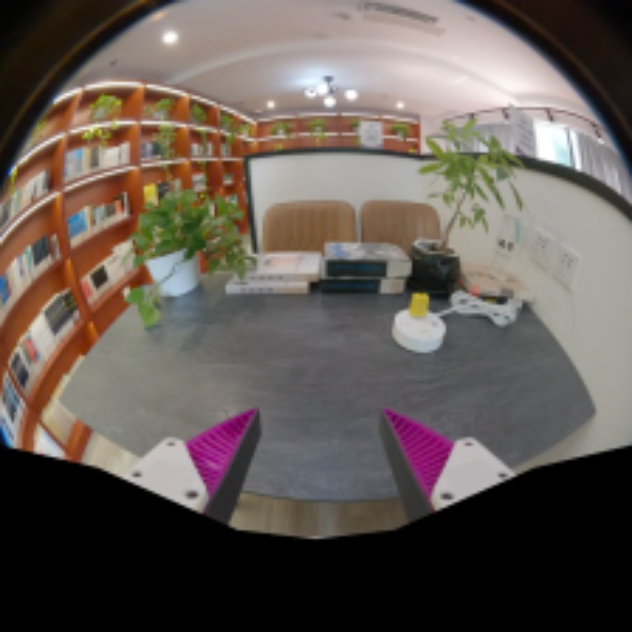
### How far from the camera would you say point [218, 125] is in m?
2.354

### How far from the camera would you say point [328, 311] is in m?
0.524

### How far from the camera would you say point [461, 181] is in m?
0.446

